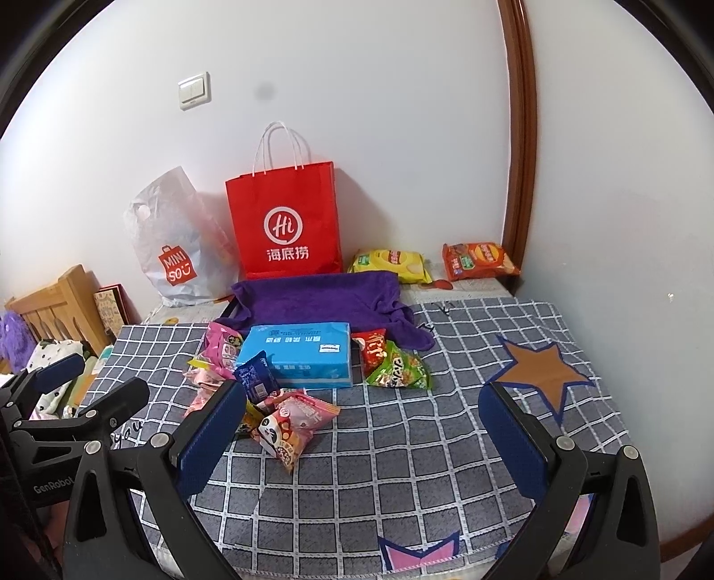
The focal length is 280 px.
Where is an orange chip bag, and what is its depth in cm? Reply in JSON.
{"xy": [484, 258], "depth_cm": 64.2}
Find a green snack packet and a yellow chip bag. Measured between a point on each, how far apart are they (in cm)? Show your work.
Green snack packet: pixel (400, 369), depth ≈ 34.4 cm
Yellow chip bag: pixel (407, 264), depth ≈ 63.1 cm
Difference in the image plane ≈ 18.4 cm
Depth difference = 63.1 - 34.4 = 28.7 cm
Straight-line distance = sqrt(difference in the image plane^2 + depth difference^2) = sqrt(18.4^2 + 28.7^2) = 34.1 cm
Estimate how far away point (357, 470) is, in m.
0.257
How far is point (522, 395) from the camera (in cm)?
31.4
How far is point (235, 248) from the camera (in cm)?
62.6
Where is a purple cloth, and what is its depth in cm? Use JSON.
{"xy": [365, 299], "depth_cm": 55.8}
